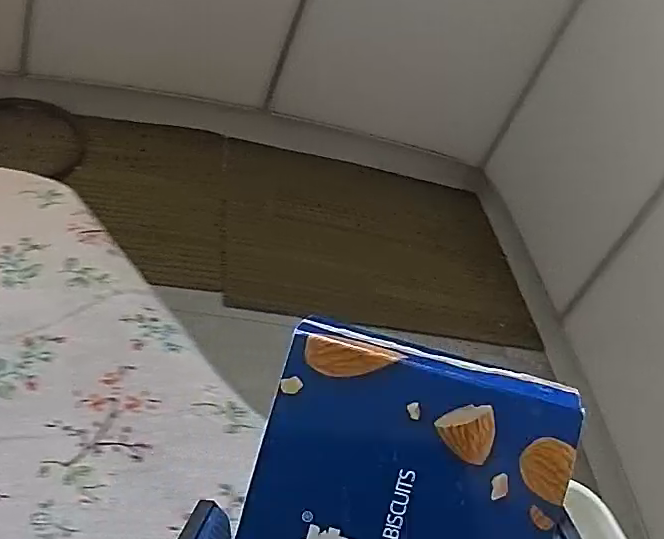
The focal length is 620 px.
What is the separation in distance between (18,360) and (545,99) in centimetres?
86.2

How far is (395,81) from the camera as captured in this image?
95.5cm

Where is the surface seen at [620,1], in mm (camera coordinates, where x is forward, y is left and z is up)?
(769, -405, 408)

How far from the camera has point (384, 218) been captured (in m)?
0.99

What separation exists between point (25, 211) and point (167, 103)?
604 millimetres

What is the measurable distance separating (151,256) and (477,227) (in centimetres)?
57.5

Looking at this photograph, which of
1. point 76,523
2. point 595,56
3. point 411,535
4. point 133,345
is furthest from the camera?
point 595,56

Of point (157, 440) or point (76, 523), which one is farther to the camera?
point (157, 440)

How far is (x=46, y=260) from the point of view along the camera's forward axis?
1.201 ft

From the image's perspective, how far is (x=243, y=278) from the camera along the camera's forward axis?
798 mm

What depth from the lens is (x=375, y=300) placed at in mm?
847

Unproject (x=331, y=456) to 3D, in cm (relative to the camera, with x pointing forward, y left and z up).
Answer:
(10.6, 0.0, -3.3)

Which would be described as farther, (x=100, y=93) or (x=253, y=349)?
(x=100, y=93)

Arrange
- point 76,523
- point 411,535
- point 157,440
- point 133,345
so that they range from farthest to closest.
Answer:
point 133,345, point 157,440, point 76,523, point 411,535

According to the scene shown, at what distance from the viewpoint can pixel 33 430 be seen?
11.20 inches

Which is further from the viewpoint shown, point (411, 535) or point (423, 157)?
point (423, 157)

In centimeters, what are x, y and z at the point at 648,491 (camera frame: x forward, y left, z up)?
(58.7, -35.2, -23.9)

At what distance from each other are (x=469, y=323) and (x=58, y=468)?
69.0 centimetres

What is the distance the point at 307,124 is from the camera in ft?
3.30

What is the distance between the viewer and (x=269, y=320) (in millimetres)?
757

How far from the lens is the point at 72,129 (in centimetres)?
90.8

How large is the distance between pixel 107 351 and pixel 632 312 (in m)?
0.59

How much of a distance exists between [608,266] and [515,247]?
28.4 centimetres
